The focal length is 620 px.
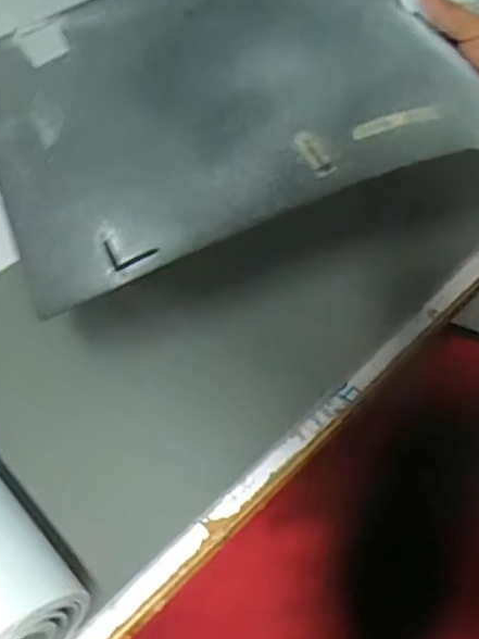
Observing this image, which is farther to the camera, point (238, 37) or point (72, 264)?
point (238, 37)

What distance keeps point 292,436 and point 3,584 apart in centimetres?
19.8

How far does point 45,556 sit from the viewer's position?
1.104 ft

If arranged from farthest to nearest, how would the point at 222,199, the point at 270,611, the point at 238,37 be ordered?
1. the point at 270,611
2. the point at 238,37
3. the point at 222,199

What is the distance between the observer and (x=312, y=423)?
434 mm

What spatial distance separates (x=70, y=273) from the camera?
34.6 centimetres

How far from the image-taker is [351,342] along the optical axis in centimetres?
54.9

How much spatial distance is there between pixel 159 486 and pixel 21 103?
33.3 centimetres

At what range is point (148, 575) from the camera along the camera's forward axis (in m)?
0.38

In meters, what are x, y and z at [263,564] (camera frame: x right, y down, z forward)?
(0.020, 0.208, 0.526)

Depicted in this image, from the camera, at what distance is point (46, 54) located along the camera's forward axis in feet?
1.38

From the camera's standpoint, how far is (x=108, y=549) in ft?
1.83

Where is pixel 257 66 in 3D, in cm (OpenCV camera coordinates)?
(1.2, -15.7, 39.1)

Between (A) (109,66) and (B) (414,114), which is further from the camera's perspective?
(A) (109,66)

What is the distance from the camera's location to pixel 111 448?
54.8 cm

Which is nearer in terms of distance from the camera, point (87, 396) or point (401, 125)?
point (401, 125)

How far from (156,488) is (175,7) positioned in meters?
0.39

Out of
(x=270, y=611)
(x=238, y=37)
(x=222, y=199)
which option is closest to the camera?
(x=222, y=199)

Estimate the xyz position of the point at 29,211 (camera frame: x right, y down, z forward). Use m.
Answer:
(-0.122, -0.063, 0.369)

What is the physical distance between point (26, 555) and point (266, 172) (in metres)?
0.25

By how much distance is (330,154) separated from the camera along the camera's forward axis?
35.1 cm

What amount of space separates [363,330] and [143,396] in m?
0.20

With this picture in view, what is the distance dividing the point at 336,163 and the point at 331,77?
71 mm
